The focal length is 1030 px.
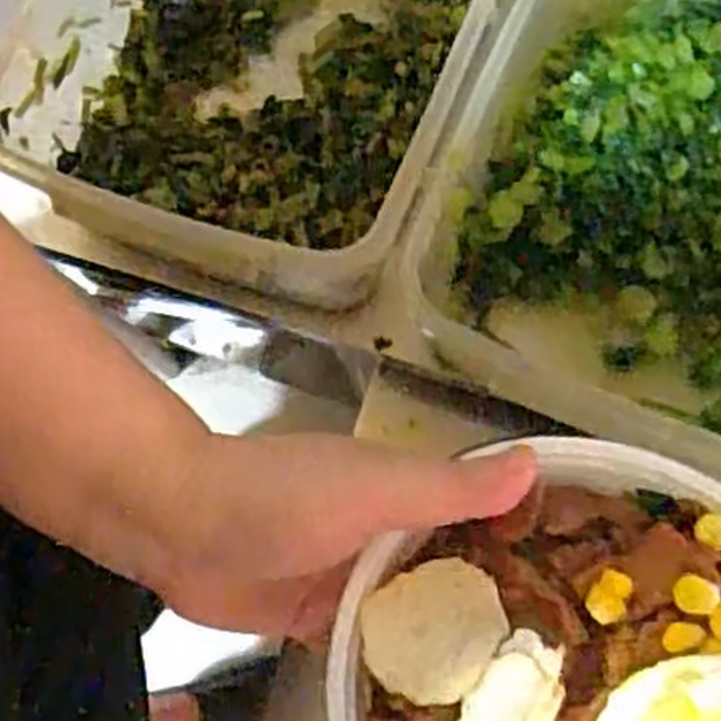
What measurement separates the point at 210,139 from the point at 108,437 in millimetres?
254

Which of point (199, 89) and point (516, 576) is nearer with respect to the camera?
point (516, 576)

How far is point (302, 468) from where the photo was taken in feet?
1.08

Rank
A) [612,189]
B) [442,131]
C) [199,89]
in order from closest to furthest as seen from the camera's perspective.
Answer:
1. [442,131]
2. [612,189]
3. [199,89]

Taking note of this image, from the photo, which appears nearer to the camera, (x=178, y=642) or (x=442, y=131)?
(x=442, y=131)

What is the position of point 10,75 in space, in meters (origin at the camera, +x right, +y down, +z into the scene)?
(-0.169, -0.137, 0.474)

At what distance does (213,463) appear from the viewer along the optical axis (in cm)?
33.4

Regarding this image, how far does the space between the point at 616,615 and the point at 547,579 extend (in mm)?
22

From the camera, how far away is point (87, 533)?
345 millimetres

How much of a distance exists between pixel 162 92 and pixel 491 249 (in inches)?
8.10

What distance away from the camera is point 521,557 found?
337mm

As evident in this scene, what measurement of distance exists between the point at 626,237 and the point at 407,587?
254 millimetres

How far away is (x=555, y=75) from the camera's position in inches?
20.86

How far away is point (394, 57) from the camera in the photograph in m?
0.56

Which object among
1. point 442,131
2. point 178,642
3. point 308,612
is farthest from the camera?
point 178,642

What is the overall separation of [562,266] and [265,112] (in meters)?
0.18

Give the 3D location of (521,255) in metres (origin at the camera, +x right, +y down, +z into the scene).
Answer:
(0.080, -0.054, 0.522)

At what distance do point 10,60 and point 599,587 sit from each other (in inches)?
13.92

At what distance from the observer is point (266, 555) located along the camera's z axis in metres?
0.33

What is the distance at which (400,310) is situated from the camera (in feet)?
1.74

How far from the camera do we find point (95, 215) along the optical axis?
45.9cm

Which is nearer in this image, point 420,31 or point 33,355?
point 33,355

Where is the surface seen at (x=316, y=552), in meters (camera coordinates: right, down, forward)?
(-0.015, 0.059, 0.332)
